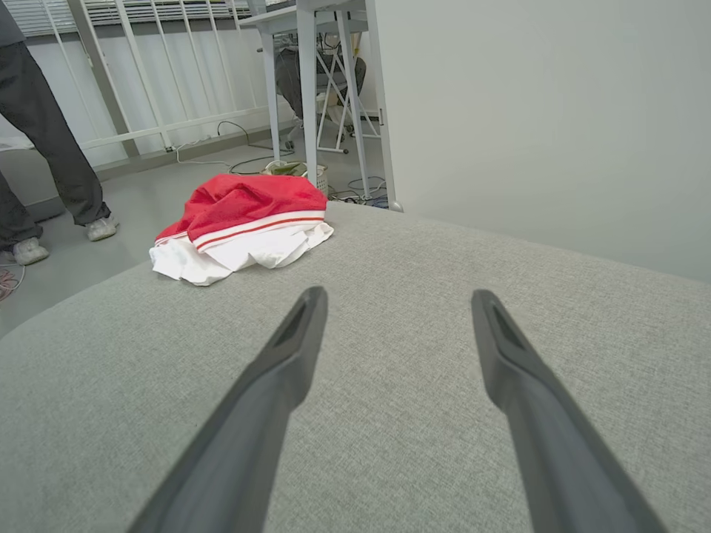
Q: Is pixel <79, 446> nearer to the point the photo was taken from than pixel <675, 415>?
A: no
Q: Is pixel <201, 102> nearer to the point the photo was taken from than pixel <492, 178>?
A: no
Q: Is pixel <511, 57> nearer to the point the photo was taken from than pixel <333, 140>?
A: yes
